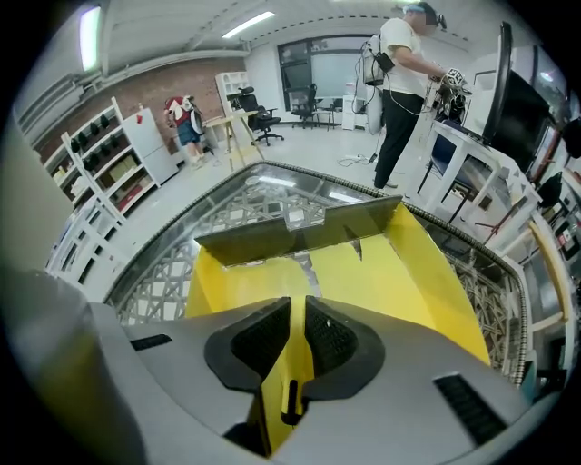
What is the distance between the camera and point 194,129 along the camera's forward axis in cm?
182.1

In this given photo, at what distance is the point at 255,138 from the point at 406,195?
3.04m

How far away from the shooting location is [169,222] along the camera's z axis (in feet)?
0.64

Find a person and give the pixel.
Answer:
(404, 83)

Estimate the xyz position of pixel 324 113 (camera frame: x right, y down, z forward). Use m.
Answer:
(0.685, -2.772, 2.608)

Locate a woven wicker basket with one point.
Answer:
(164, 273)

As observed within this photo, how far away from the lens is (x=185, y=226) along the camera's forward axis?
19.7 cm

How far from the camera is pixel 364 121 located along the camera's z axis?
8.714 ft

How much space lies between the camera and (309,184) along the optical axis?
230mm

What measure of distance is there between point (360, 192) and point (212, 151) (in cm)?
380.0

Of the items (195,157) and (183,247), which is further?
(195,157)

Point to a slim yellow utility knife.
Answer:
(289, 386)

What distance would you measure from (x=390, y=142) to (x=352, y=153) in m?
1.12

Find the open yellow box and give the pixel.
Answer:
(399, 273)

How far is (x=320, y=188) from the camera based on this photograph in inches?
8.72

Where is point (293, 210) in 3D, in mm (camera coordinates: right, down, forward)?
(-3, -31, 200)

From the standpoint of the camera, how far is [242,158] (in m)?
1.39

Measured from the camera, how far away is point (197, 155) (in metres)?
2.14

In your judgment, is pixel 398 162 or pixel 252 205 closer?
pixel 252 205

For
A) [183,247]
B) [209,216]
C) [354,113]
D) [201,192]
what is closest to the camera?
[183,247]

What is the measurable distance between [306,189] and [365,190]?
0.10 metres
